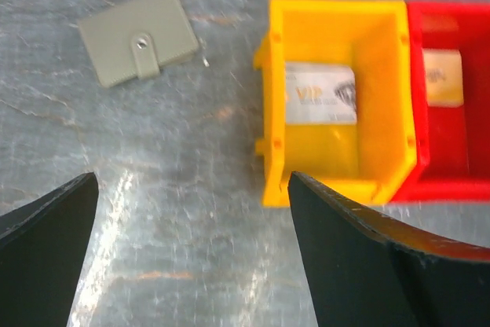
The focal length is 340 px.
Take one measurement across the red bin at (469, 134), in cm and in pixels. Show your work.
True size: about 18.0 cm
Edges: (458, 2), (458, 200)
Apparent size = 200 - 2 = 198 px
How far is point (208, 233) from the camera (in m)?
0.342
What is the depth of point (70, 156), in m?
0.342
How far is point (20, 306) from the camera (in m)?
0.083
